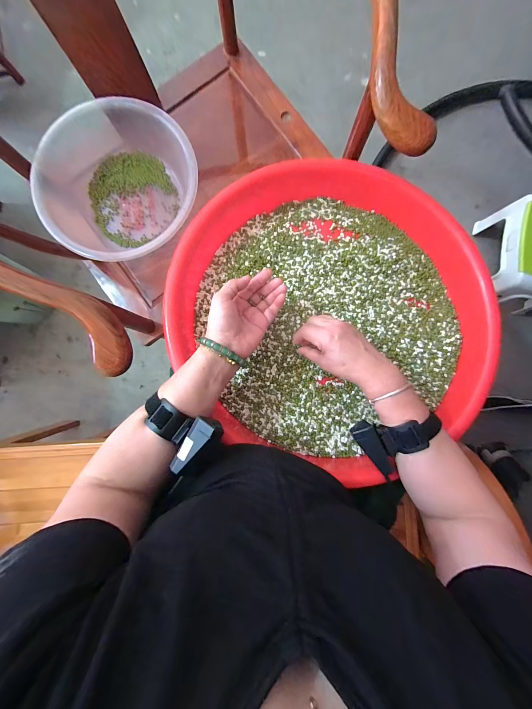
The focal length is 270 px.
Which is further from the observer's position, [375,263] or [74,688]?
[375,263]

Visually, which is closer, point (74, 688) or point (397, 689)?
point (74, 688)

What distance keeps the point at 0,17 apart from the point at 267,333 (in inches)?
58.23

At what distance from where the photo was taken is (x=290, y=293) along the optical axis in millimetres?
469

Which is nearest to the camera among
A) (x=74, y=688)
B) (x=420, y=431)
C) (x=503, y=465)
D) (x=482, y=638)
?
(x=74, y=688)

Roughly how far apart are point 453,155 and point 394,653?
55.35 inches

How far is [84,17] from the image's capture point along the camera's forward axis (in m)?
0.441

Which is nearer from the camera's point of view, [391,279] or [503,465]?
[391,279]

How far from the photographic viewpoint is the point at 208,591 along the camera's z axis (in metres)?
0.170

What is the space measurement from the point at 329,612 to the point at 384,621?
3.8 centimetres

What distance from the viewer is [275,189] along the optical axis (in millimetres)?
483

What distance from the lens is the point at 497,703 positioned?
153mm

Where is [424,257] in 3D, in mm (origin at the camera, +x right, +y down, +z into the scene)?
(302, -186, 513)

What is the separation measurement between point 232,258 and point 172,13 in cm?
116.4

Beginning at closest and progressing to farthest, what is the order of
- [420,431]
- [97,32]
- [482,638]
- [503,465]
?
[482,638] < [420,431] < [97,32] < [503,465]

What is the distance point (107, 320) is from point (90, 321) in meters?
0.019

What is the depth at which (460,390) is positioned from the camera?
0.437m

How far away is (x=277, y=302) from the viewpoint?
1.294 feet

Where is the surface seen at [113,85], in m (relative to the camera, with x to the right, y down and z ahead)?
(-0.289, -0.508, 0.508)

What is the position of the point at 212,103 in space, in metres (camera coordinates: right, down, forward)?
(-0.121, -0.562, 0.602)

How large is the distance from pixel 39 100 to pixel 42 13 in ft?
3.081

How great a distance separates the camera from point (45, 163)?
52.5 centimetres

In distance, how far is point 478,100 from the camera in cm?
104.4
